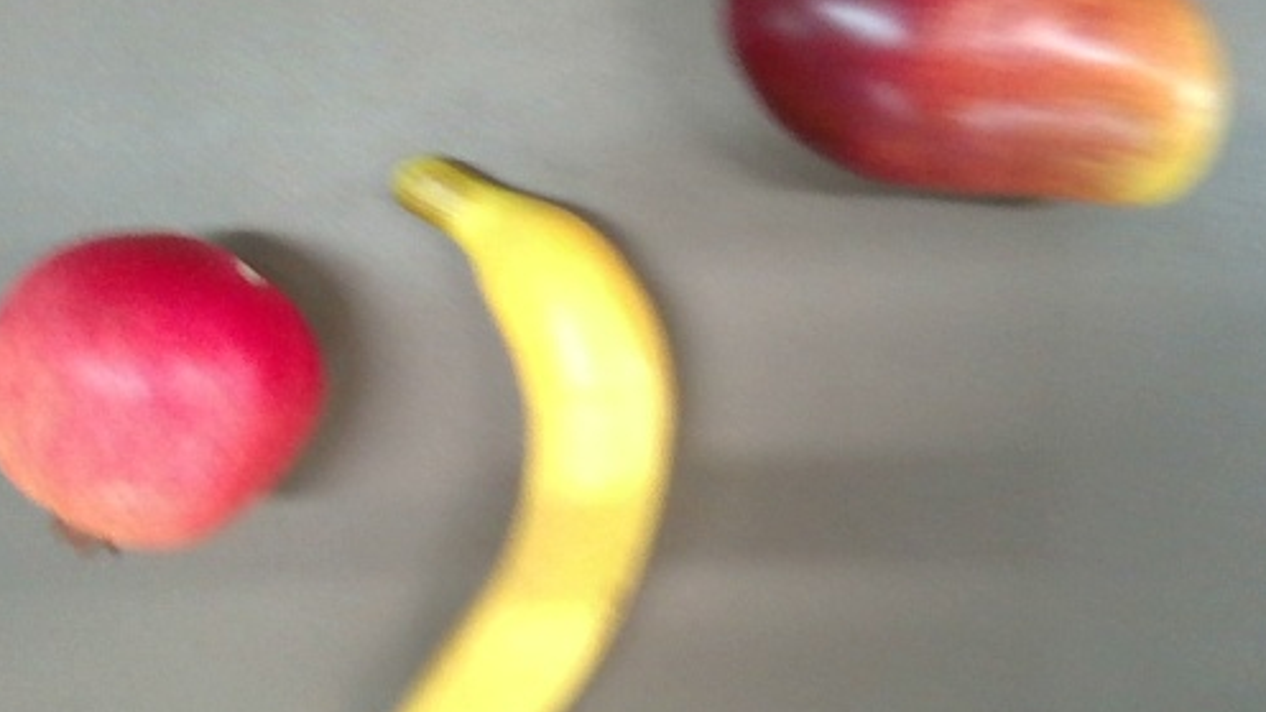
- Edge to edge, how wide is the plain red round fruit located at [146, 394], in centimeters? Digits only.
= 7.5
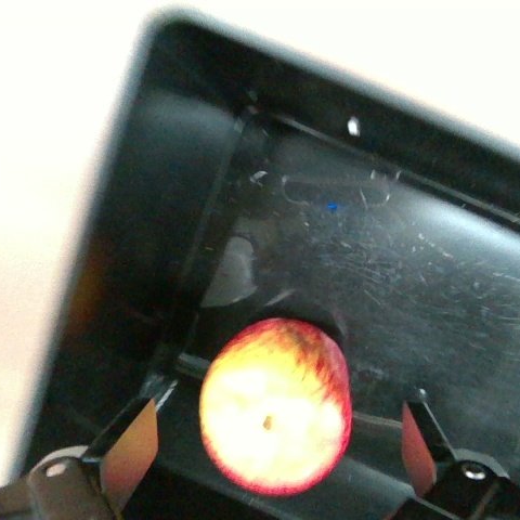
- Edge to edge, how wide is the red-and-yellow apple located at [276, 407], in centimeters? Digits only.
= 6.9
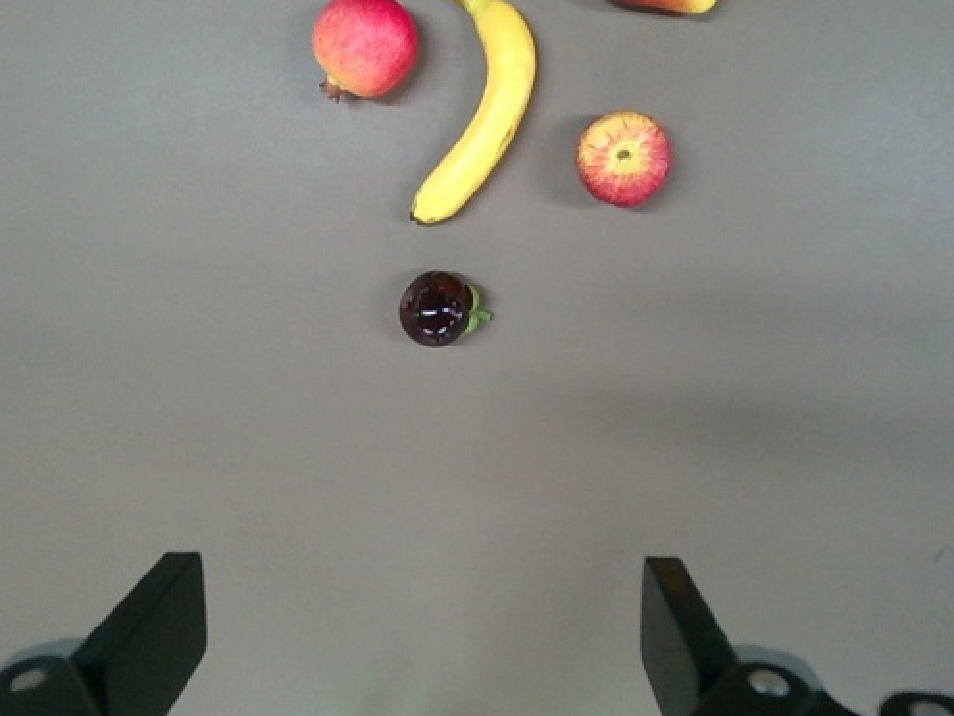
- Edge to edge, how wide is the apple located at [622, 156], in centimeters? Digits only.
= 6.9
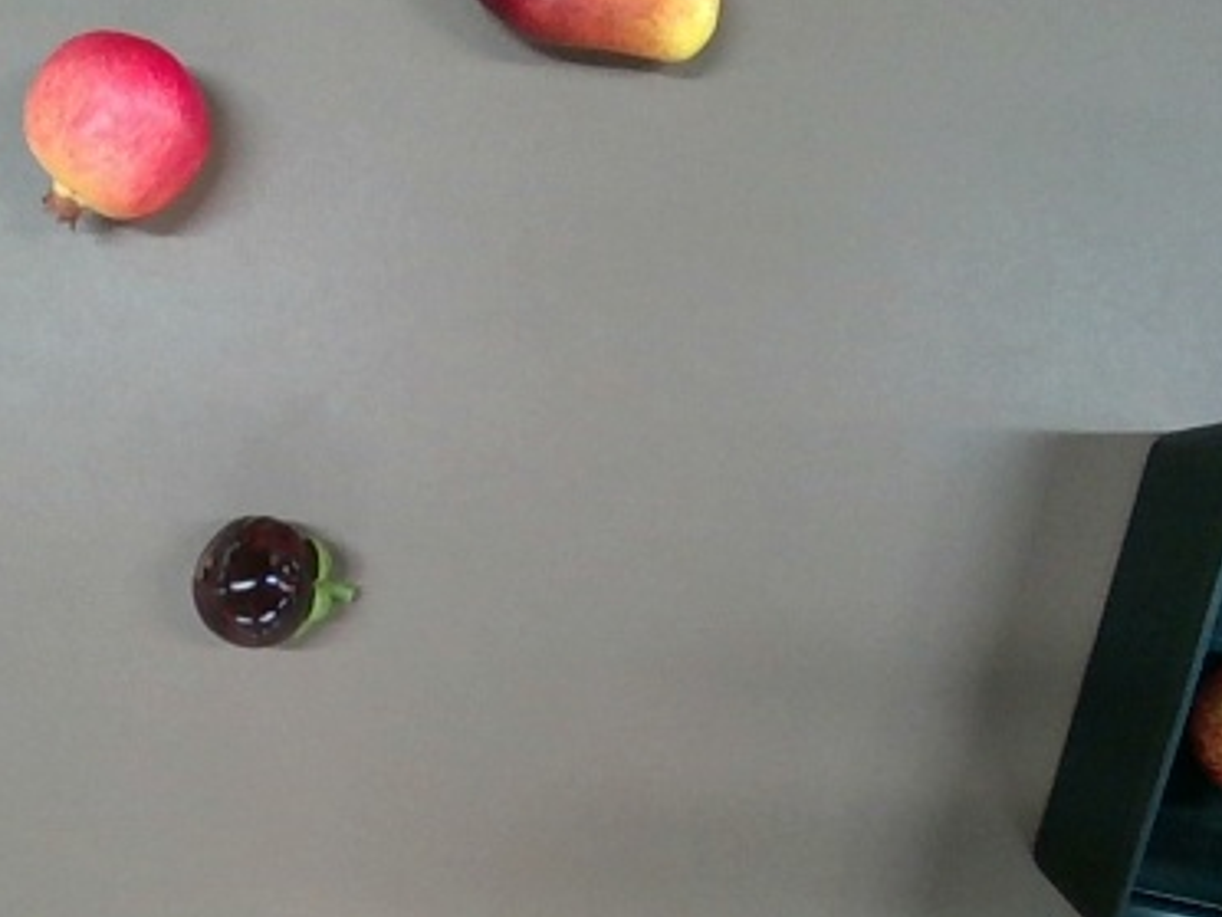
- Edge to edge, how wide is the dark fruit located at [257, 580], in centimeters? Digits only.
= 7.0
